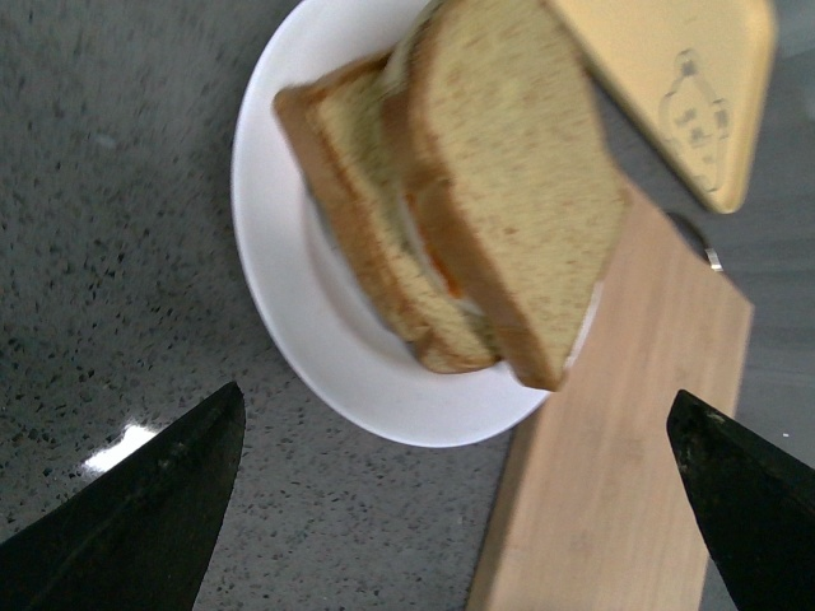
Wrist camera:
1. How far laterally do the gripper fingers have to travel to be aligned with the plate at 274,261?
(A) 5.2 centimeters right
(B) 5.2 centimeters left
B
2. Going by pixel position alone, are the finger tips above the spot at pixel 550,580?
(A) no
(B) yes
B
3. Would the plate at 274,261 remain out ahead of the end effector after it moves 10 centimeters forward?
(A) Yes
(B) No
B
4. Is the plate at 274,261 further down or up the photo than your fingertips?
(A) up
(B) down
A
